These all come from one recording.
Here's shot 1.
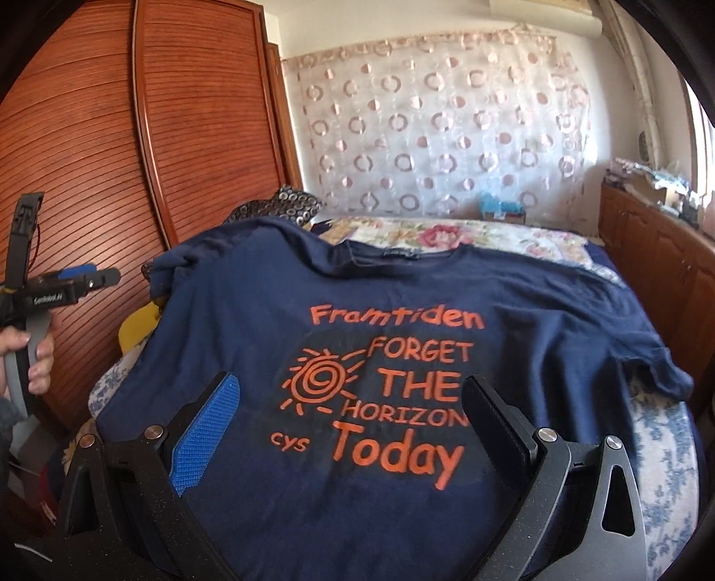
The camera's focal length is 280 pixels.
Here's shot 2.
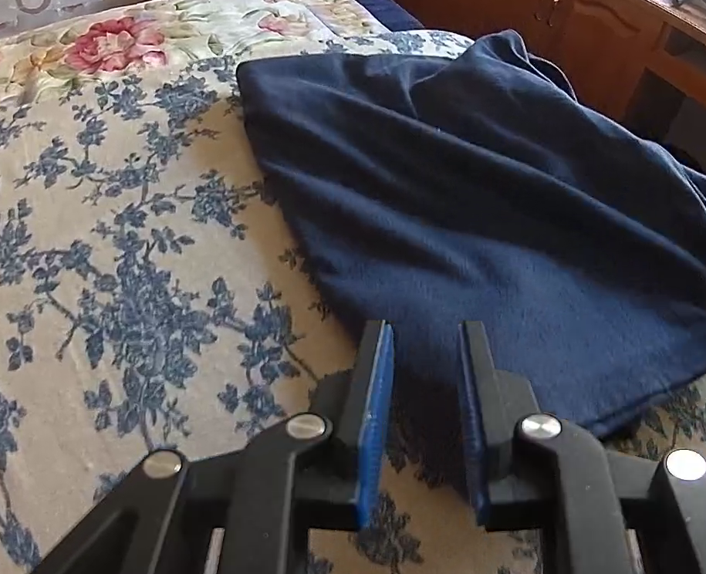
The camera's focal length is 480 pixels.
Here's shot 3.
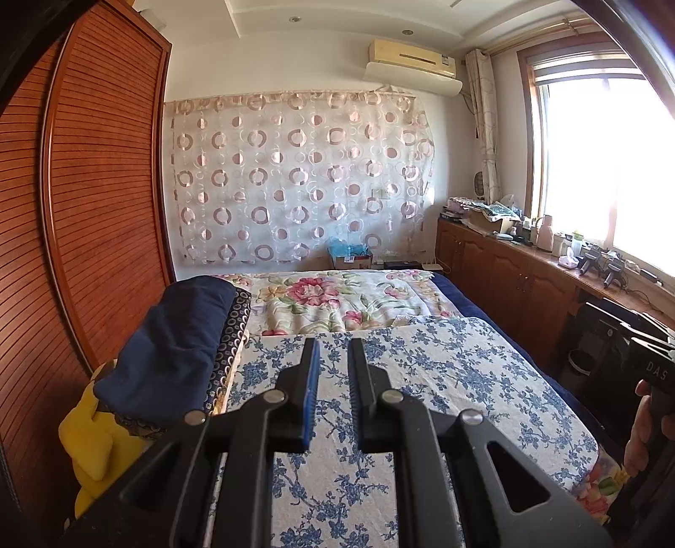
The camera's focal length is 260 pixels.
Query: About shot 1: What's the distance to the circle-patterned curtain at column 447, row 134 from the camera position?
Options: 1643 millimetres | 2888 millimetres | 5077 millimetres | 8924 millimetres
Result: 1643 millimetres
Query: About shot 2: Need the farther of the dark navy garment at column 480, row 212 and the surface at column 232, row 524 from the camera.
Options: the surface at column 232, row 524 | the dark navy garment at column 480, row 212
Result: the dark navy garment at column 480, row 212
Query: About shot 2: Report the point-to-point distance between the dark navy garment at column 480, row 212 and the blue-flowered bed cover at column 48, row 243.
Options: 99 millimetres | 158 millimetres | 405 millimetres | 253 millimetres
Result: 253 millimetres
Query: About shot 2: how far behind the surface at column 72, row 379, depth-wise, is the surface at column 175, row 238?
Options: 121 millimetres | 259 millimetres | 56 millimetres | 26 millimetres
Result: 56 millimetres
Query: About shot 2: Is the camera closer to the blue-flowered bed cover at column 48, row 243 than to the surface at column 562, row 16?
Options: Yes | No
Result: Yes
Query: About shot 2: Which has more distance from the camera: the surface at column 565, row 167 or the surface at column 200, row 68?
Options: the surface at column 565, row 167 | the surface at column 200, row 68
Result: the surface at column 200, row 68
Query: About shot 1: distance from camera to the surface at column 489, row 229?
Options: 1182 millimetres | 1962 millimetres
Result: 1182 millimetres
